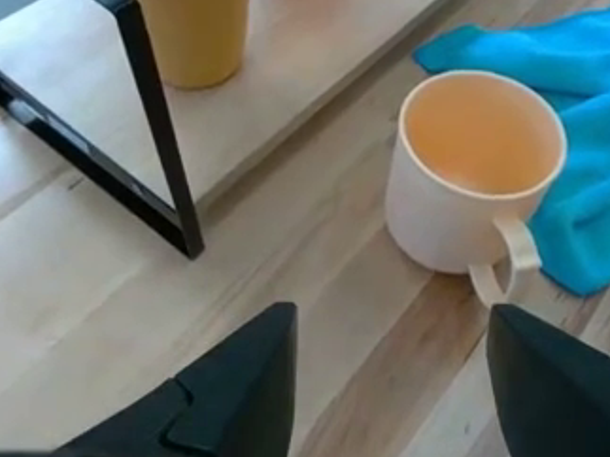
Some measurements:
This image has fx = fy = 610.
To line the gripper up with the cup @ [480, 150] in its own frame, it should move 6.8 centimeters to the right and 2.6 centimeters down.
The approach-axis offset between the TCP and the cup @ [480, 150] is 26.5 centimeters.
